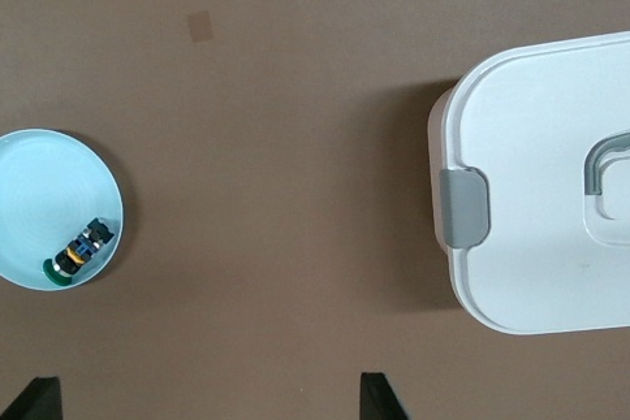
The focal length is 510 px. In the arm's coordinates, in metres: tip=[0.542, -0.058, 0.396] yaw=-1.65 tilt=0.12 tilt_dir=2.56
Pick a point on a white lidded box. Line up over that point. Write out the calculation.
White lidded box: at (553, 280)
Where the gripper would land: (257, 180)
Gap right in the image ≈ 0.244 m
Gap up in the image ≈ -0.059 m
Image right, in the arm's axes = (cos(yaw), sin(yaw)) = (cos(-1.65), sin(-1.65)) = (-0.079, -0.997)
Image up, in the arm's axes = (-sin(yaw), cos(yaw)) = (0.997, -0.079)
Move = gap right * image right + gap up * image up = 0.244 * (-0.079, -0.997) + (-0.059) * (0.997, -0.079) = (-0.078, -0.239) m
Goal = tip + move = (0.542, -0.058) + (-0.078, -0.239) = (0.464, -0.297) m
Distance to move = sqrt((-0.078)^2 + (-0.239)^2) = 0.251 m
Already lined up (within 0.02 m)? 0.251 >= 0.02, so no
